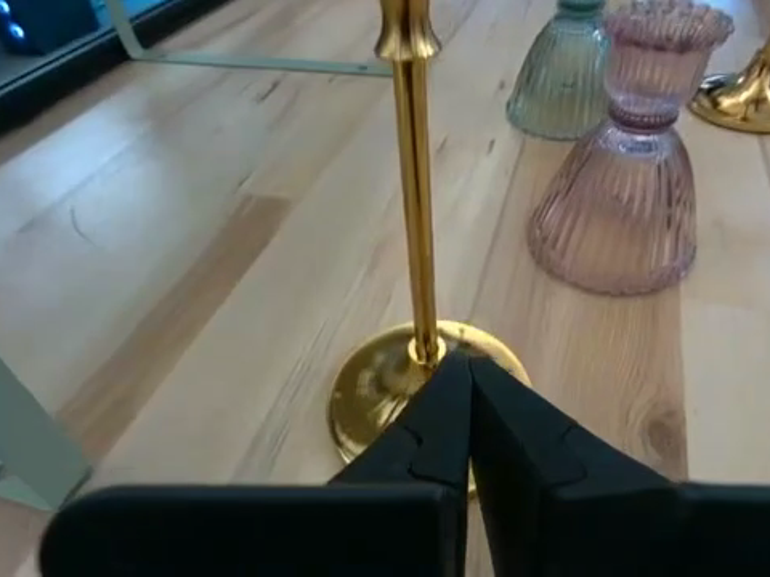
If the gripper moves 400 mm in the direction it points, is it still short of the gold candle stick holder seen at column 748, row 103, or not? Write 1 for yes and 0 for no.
0
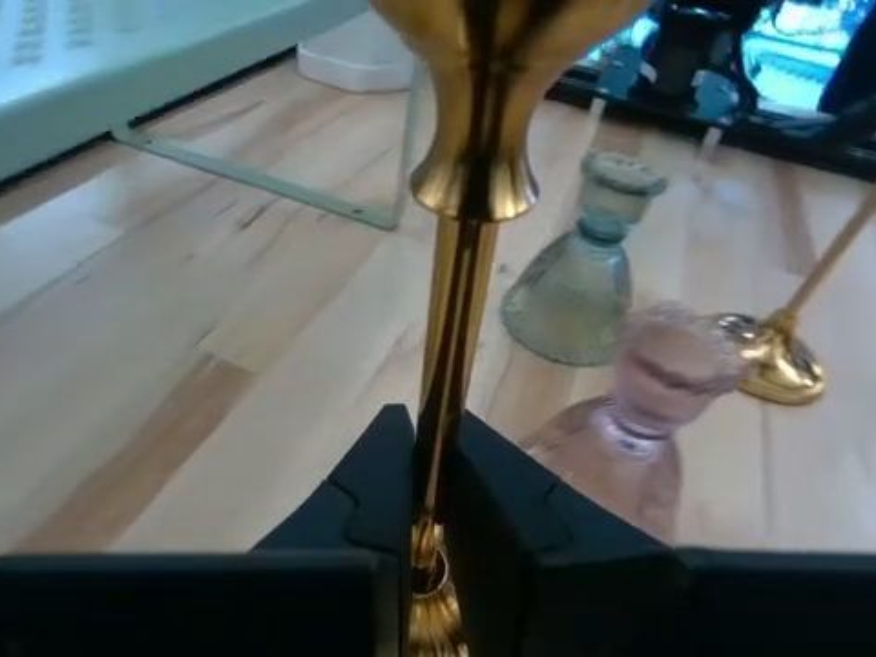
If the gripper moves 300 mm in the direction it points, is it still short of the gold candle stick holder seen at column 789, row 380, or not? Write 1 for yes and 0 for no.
0
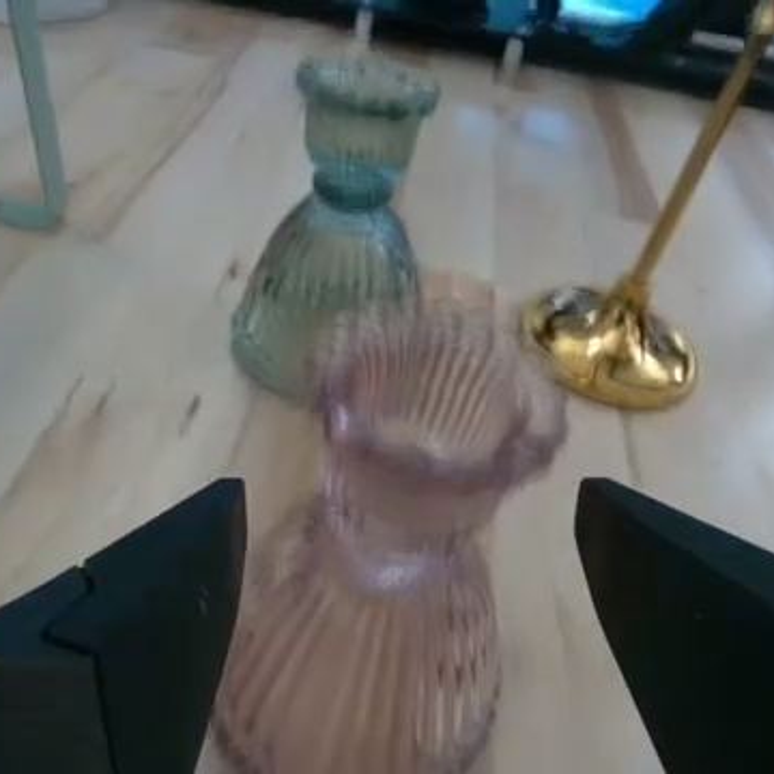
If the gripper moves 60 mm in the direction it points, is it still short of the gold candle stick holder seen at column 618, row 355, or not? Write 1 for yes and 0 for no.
1
